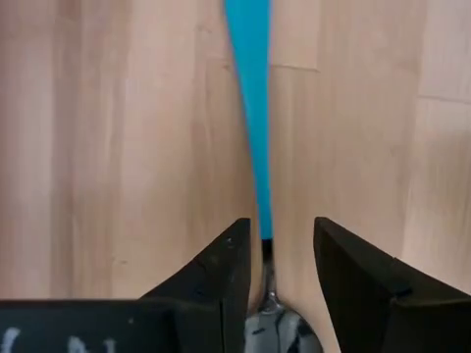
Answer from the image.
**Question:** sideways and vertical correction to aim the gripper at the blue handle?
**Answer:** 1.2 centimeters left; 6.9 centimeters up

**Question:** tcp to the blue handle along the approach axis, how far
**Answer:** 3.0 centimeters

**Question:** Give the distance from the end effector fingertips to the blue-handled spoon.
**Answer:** 4.5 centimeters

